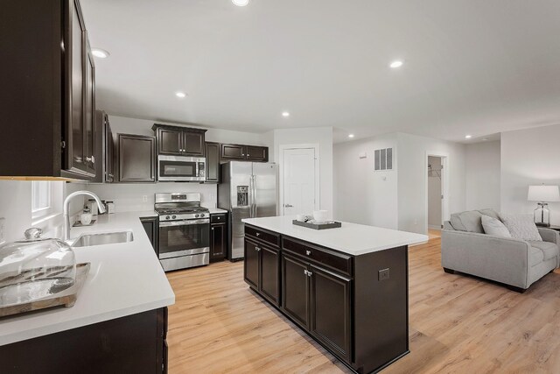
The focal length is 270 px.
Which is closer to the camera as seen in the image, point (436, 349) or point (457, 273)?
point (436, 349)

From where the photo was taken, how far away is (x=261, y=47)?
2230mm

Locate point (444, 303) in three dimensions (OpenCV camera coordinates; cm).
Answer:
(184, 130, 296)

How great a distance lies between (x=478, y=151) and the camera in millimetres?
7105

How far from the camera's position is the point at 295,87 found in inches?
123

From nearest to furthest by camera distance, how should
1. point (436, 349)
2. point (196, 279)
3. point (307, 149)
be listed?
point (436, 349), point (196, 279), point (307, 149)

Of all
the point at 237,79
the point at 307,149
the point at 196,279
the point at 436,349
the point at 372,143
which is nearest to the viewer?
the point at 436,349

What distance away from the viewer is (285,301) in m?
2.54

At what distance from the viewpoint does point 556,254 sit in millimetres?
3766

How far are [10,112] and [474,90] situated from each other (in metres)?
4.09

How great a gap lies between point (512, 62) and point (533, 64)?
0.79 ft

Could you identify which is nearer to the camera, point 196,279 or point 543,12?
point 543,12

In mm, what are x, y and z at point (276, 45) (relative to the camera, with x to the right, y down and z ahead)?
(-25, -1171, 2191)

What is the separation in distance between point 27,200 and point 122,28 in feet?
4.41

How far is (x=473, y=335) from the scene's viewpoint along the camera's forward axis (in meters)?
2.34

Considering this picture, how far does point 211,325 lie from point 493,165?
7.71 m

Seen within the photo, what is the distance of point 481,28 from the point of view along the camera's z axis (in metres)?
1.95

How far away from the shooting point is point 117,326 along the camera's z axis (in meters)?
0.99

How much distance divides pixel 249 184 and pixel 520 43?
3748mm

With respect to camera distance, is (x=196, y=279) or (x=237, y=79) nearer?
(x=237, y=79)

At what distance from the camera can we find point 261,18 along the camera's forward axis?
1847mm

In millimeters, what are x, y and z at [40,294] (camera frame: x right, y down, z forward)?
(-854, 384, 947)

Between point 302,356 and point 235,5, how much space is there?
2.54m
